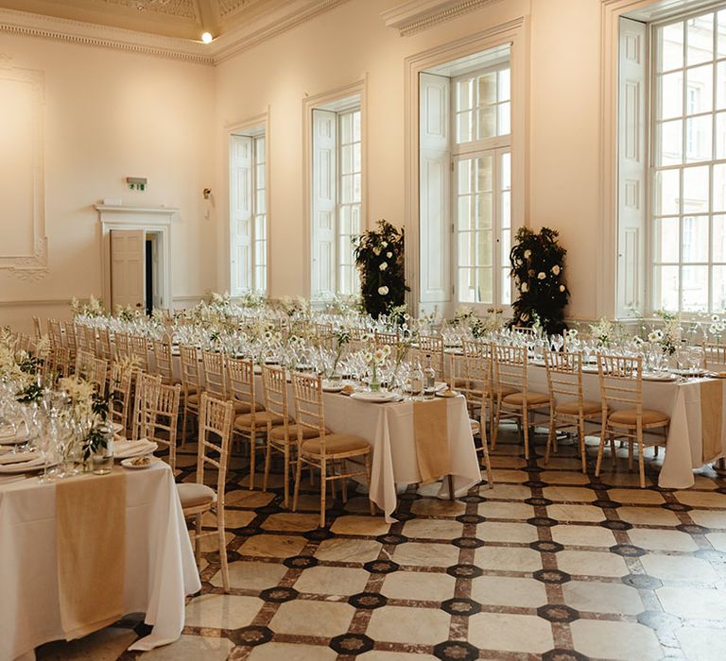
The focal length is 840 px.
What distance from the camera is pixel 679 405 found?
6555mm

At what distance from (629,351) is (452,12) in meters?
5.84

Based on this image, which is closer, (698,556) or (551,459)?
(698,556)

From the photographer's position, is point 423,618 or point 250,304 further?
point 250,304

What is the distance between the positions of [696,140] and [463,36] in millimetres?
3547

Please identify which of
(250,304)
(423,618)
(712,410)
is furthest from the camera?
(250,304)

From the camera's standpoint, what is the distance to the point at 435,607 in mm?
4309

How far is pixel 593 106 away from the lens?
975cm

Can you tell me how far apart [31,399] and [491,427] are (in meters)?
4.59

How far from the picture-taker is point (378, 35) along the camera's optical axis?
12875mm

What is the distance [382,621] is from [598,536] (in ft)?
6.16

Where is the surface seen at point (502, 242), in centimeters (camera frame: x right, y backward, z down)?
(197, -1185, -125)

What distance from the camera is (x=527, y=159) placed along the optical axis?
10578 millimetres

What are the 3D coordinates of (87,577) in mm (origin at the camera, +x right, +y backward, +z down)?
(-1247, -3801, 1119)

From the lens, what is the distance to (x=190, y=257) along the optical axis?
1712 cm

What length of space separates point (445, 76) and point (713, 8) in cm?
418

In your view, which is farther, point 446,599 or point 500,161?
point 500,161

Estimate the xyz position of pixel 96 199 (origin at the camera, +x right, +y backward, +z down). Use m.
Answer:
(-5.02, -15.84, -2.47)

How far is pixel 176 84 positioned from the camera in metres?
16.7

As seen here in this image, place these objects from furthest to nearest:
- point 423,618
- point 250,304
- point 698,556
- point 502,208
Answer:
point 250,304 > point 502,208 > point 698,556 > point 423,618

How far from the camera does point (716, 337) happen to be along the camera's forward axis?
29.5ft

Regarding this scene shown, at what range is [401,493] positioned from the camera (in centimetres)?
636

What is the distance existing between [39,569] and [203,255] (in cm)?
1400
